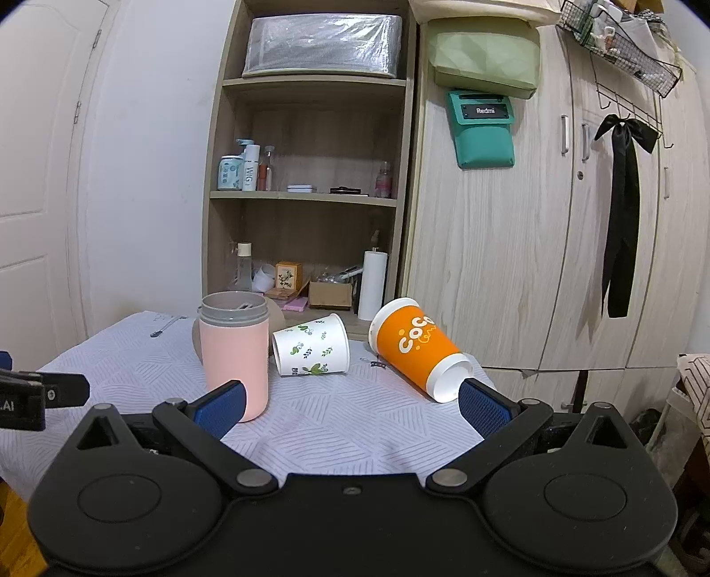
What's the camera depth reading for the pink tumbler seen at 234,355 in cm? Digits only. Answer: 25.7
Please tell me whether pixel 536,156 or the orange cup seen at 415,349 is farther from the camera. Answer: pixel 536,156
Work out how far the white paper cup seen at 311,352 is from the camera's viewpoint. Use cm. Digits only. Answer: 36.7
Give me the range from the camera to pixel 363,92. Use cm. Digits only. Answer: 70.8
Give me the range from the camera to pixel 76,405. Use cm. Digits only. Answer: 13.2
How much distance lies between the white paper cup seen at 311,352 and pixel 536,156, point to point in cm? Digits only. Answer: 64.6
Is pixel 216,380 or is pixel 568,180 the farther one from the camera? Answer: pixel 568,180
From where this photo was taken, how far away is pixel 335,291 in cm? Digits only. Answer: 89.3
